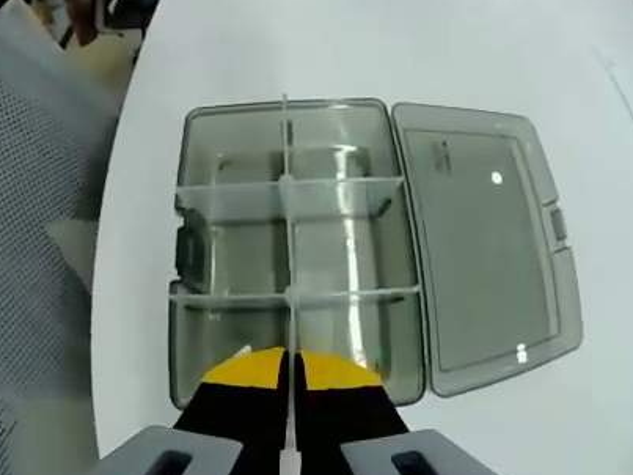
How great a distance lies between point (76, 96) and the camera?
0.190 metres

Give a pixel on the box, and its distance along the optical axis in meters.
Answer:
[182, 244], 0.156 meters

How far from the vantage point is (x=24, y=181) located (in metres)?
0.159

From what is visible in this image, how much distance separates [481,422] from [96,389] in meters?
0.245

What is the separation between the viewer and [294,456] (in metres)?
0.163

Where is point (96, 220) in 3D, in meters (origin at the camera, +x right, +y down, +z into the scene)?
(-0.169, -0.009, 0.217)

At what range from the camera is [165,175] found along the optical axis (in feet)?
0.684

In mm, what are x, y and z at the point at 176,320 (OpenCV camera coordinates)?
(-64, 40, 141)

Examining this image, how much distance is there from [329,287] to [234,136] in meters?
0.107

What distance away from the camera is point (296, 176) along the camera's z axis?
20.8 cm

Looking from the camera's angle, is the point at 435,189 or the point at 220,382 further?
the point at 435,189

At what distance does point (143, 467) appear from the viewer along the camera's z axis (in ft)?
0.153

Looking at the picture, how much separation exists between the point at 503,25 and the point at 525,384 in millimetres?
350

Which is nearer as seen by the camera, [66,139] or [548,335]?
[548,335]

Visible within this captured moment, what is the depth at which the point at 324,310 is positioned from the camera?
187 millimetres

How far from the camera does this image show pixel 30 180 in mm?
164

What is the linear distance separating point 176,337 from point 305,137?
13.8 cm

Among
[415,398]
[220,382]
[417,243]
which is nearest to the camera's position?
[220,382]

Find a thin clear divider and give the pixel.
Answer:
[286, 244]
